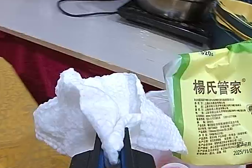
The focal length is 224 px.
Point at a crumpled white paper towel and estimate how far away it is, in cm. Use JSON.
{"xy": [107, 116], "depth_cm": 12.5}
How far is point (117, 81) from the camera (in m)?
0.151
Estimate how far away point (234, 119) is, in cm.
17.0
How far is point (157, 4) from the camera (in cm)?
59.9
